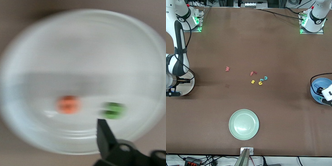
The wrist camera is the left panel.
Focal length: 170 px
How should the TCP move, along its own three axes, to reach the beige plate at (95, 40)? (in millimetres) right by 51 mm; up by 77 mm; forward by 41 mm
